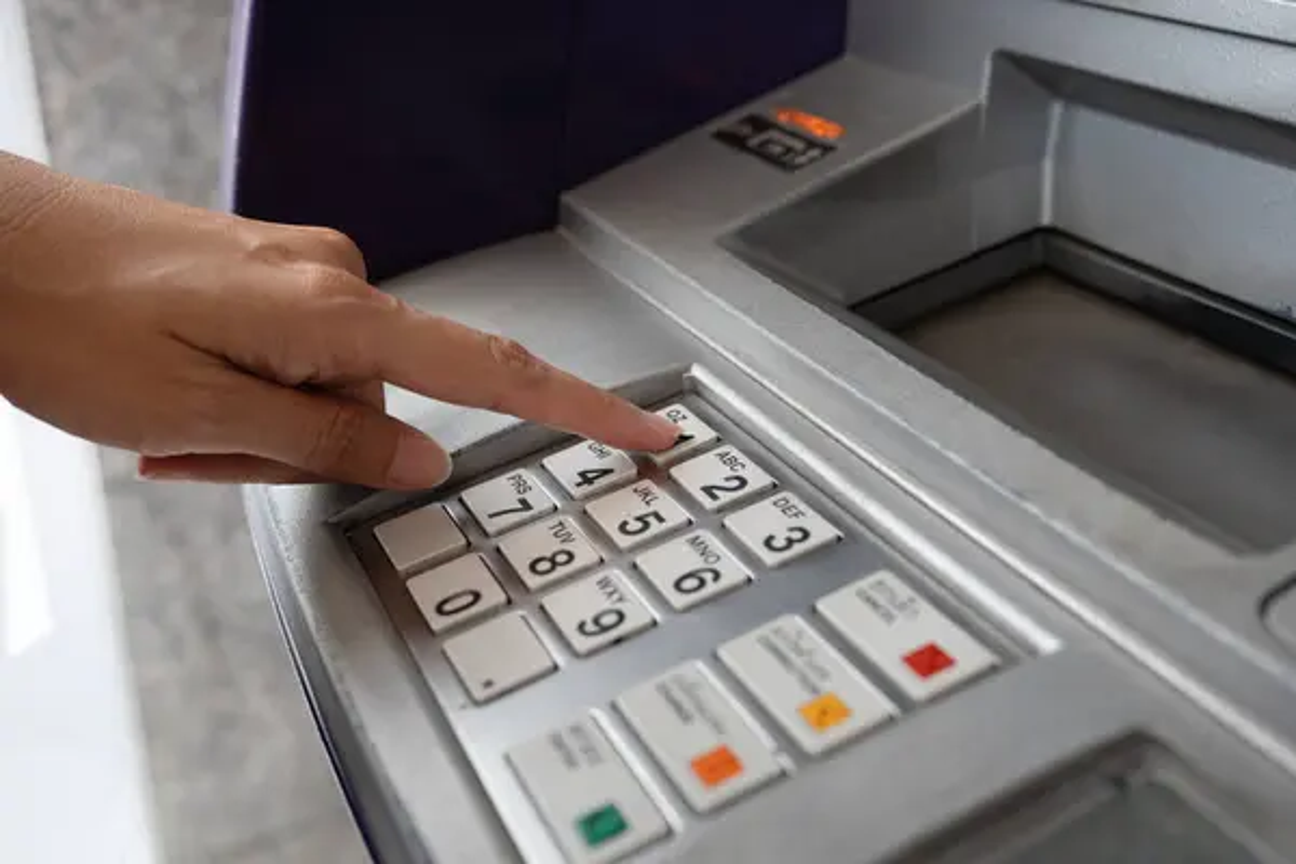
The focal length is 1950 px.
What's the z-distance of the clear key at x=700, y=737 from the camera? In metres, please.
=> roughly 0.329 m
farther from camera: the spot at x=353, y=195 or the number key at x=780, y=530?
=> the spot at x=353, y=195
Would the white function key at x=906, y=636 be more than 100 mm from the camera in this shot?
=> yes
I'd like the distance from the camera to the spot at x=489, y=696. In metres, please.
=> roughly 0.347 m
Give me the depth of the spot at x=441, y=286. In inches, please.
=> roughly 18.5 in
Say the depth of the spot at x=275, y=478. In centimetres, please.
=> roughly 40.7 cm
